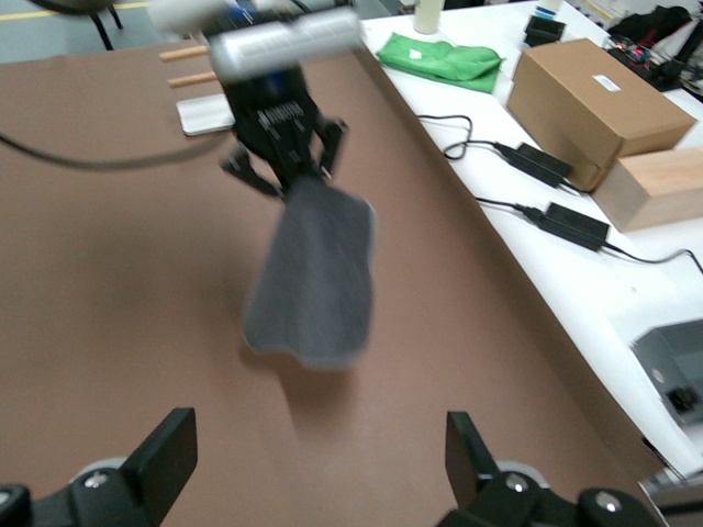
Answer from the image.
Operator: How much is the width of the cardboard box @ (591,114)? Give it in centimetres. Roughly is fine.
Robot: The cardboard box @ (591,114) is roughly 21 cm across.
Operator: Tell me the distance from the viewpoint to the cardboard box @ (591,114). Give it in centimetres. Roughly is fine.
Robot: Measured from the camera, the cardboard box @ (591,114) is 72 cm away.
Operator: At what distance from the camera does the towel @ (465,66) appear? Give it in centimetres. Roughly is fine.
Robot: The picture puts the towel @ (465,66) at a depth of 98 cm.
